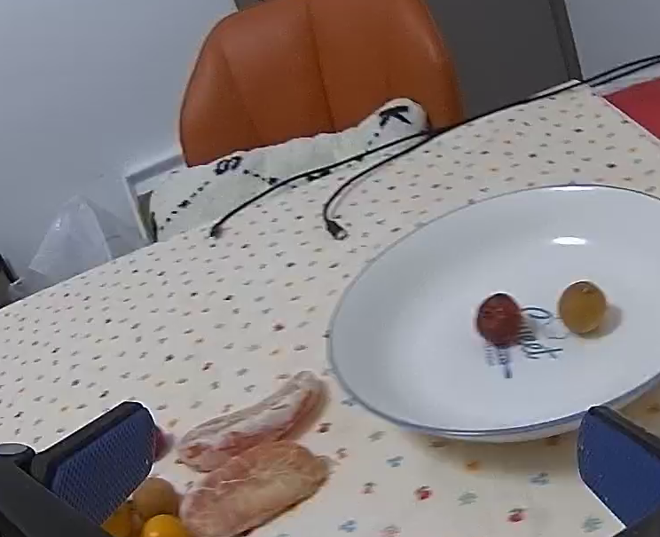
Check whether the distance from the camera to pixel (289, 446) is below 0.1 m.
No.
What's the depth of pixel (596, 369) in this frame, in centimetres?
~30.4 cm.
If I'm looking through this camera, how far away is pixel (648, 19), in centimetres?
~128.4 cm.
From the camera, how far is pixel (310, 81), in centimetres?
~105.4 cm.
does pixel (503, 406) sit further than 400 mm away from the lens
No.
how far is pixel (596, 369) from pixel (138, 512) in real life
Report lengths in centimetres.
~24.3 cm.
